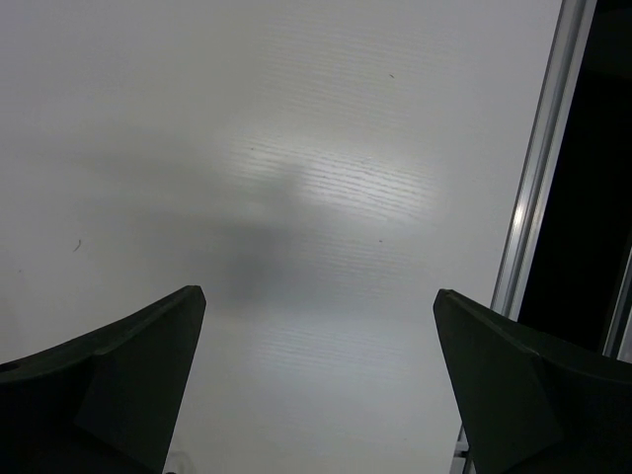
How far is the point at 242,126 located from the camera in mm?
310

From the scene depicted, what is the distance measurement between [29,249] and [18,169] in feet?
0.208

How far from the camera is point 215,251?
1.061 ft

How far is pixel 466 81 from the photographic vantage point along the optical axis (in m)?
0.321

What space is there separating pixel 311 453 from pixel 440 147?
301 mm

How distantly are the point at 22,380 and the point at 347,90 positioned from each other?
0.298m

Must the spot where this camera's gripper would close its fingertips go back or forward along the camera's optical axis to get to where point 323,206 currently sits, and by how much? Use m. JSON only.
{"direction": "forward", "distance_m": 0.177}

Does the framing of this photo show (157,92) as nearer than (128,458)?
No

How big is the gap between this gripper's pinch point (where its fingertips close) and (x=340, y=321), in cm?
20.2

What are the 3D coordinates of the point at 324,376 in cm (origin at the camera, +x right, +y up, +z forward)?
(0.1, -12.2, 35.1)

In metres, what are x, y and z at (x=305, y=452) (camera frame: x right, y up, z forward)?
(-0.016, -0.198, 0.361)

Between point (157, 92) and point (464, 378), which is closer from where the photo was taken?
point (464, 378)

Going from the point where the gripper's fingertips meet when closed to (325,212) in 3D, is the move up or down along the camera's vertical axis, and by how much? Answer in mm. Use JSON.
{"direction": "up", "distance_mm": 46}

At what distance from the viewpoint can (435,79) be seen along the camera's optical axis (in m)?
0.318

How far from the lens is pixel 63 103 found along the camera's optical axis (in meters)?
0.294

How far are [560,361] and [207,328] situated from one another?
0.300 metres

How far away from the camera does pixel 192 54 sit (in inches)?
11.72

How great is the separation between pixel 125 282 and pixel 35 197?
3.76 inches

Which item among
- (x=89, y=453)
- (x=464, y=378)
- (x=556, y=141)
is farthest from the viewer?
(x=556, y=141)

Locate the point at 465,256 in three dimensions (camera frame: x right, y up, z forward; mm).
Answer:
(127, -13, 345)

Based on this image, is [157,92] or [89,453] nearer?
[89,453]

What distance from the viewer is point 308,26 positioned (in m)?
0.303

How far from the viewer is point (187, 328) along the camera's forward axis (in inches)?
5.15

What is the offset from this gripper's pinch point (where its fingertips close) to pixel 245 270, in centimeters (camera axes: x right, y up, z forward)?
(-6.3, -0.2, 18.0)

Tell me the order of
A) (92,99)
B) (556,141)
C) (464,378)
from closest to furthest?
(464,378)
(92,99)
(556,141)

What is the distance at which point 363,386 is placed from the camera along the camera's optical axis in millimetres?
356

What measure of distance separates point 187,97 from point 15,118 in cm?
13.0
